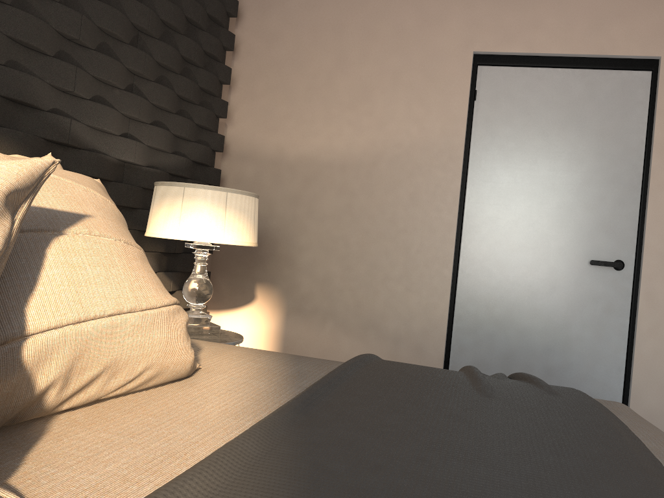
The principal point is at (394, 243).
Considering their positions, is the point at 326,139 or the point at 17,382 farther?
the point at 326,139

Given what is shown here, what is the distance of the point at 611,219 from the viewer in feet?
10.2

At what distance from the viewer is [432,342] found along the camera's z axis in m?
3.22

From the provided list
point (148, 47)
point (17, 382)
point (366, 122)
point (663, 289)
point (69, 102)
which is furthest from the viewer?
point (366, 122)

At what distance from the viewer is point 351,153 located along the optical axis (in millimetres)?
3353

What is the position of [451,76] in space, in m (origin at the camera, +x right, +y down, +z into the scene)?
(0.33, -0.95, 3.25)

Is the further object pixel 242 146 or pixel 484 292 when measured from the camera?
pixel 242 146

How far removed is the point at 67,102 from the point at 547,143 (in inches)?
91.9

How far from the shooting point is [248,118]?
3.49 meters

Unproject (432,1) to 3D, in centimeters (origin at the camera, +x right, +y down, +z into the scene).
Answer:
(22, -139, 329)

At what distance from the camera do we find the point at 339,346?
333 centimetres

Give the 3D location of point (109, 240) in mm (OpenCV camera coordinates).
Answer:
(-480, -4, 959)

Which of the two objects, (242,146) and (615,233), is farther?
(242,146)

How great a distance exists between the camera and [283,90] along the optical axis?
345 centimetres

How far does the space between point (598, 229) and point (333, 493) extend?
2779mm

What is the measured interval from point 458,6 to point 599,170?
1225 mm

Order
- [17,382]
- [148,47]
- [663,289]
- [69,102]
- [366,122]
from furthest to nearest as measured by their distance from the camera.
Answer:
1. [366,122]
2. [663,289]
3. [148,47]
4. [69,102]
5. [17,382]

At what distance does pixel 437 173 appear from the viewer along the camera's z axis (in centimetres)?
325

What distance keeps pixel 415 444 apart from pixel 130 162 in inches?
87.1

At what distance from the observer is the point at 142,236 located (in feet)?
8.92

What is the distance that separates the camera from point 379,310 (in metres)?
3.29

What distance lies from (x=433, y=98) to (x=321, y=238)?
1045 millimetres

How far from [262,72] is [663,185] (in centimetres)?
239
